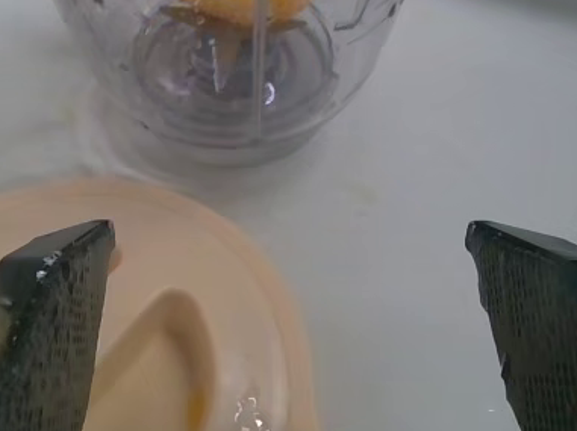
**Question:** Relative to the camera, is the spot at (x=76, y=123) farther off than the spot at (x=173, y=321)? True or false?
**Answer:** true

**Question:** Relative to the camera, is the spot at (x=244, y=176) farther off than the spot at (x=55, y=386)? True or false?
**Answer:** true

**Question:** Relative to the camera, is the spot at (x=240, y=262) farther off than the spot at (x=299, y=230)? True or false?
**Answer:** false

